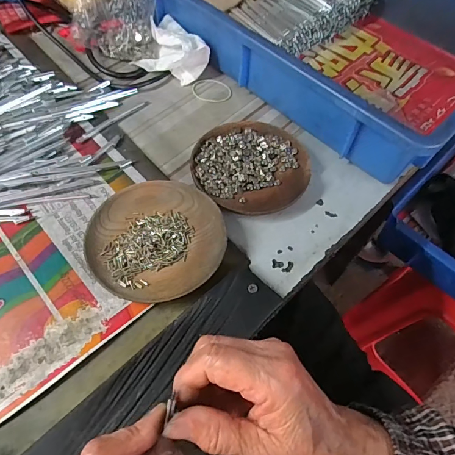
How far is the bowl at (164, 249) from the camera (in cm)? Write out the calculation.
Endpoints: (83, 241), (227, 241)
Actual size ≈ 12.5 cm
Size in pixels = 227 - 83 = 144 px
Focal length ≈ 360 px
Distance = focal length × actual size / size in pixels = 360 × 12.5 / 144 = 31.2 cm
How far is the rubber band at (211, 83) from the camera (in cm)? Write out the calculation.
Endpoints: (191, 91), (232, 91)
Actual size ≈ 4.9 cm
Size in pixels = 232 - 191 = 41 px
Distance = focal length × actual size / size in pixels = 360 × 4.9 / 41 = 43.0 cm
